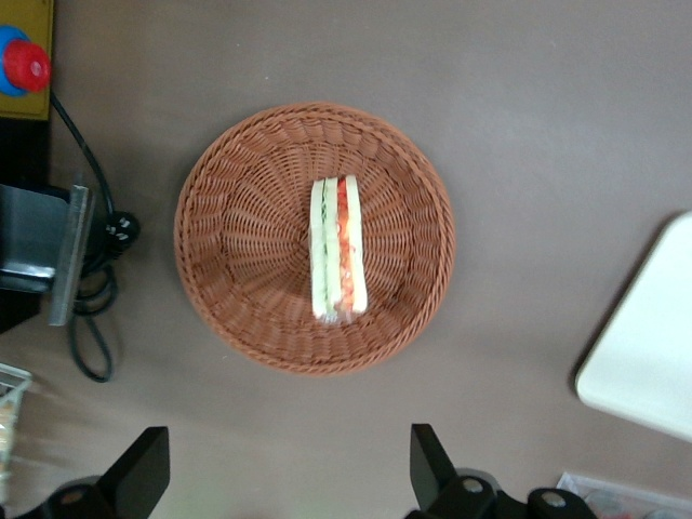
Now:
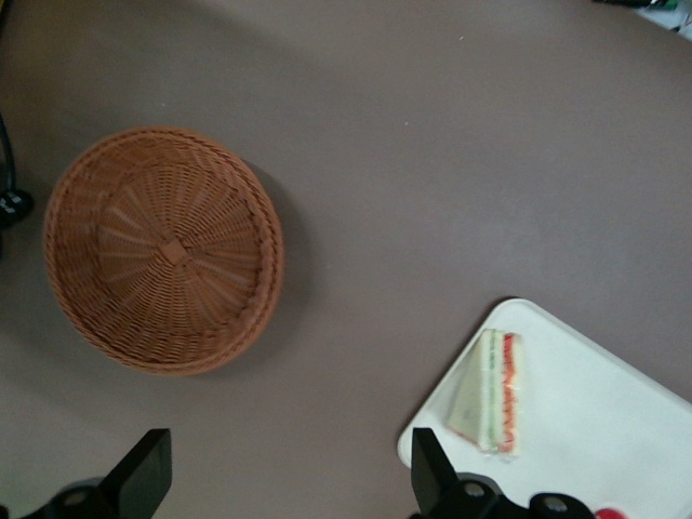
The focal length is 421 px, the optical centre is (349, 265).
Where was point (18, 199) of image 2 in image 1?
[127, 223]
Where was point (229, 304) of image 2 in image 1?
[384, 285]
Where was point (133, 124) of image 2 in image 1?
[236, 109]
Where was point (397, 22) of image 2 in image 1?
out of view
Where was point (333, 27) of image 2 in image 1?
out of view
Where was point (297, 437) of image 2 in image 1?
[469, 400]
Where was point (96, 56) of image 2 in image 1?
[176, 35]
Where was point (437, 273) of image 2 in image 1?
[599, 204]
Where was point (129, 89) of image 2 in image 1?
[223, 67]
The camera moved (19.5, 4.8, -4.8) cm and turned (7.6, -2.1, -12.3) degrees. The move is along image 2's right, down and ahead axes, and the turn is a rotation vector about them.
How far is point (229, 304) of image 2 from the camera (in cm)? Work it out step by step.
In image 1: (384, 285)
Lens distortion: small
Without the rotation = (384, 285) rotated by (-7.6, 2.1, 12.3) degrees = (389, 350)
Shift in x = 389 - 229 = 160 px
Pixels from centre = 389 - 349 = 40 px
Depth = (focal length * move right - pixels from centre * move ahead) / shift = (421 * 19.5 - 40 * (-4.8)) / 160 = (8209.5 - (-192)) / 160 = 8401.5 / 160 = 52.5 cm
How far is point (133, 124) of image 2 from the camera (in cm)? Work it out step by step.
In image 1: (236, 109)
Lens distortion: small
Without the rotation = (236, 109) rotated by (-7.6, 2.1, 12.3) degrees = (285, 153)
Shift in x = 285 - 133 = 152 px
Pixels from centre = 285 - 349 = -64 px
Depth = (focal length * move right - pixels from centre * move ahead) / shift = (421 * 19.5 - (-64) * (-4.8)) / 152 = (8209.5 - 307.2) / 152 = 7902.3 / 152 = 52.0 cm
